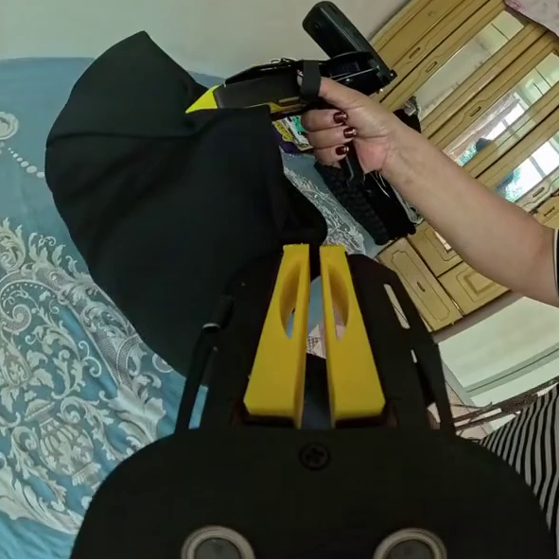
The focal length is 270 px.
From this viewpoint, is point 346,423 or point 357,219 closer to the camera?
point 346,423

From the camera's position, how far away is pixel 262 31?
89.6 centimetres

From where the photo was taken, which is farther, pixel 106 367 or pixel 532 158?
pixel 532 158

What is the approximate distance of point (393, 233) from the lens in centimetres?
97.8

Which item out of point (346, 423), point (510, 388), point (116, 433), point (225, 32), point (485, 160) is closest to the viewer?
point (346, 423)

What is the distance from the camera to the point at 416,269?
187.1 centimetres

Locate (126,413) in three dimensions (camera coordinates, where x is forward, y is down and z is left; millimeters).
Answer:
(298, 176, 204)

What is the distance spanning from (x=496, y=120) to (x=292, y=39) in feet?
4.26

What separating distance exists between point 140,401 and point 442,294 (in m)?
2.08

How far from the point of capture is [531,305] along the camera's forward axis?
1350 mm

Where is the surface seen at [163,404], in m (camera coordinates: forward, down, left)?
(0.332, 0.172, 0.163)

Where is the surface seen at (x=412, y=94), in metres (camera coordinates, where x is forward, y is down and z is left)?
(1.277, -1.165, -0.815)

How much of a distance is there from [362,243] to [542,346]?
76.43 inches

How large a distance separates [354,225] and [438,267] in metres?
1.18

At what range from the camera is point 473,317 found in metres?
1.69

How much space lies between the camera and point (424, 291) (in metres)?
1.91

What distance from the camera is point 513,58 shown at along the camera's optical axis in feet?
2.66

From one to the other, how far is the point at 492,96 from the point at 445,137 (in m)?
0.42

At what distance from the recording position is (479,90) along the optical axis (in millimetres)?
1046

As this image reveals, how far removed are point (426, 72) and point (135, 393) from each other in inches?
78.04

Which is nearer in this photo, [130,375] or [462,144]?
[130,375]

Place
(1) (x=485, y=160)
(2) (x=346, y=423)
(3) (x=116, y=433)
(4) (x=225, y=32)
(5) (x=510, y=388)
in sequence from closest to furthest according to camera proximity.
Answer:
(2) (x=346, y=423) < (3) (x=116, y=433) < (4) (x=225, y=32) < (1) (x=485, y=160) < (5) (x=510, y=388)

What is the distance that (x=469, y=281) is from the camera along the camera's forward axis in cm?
159.5
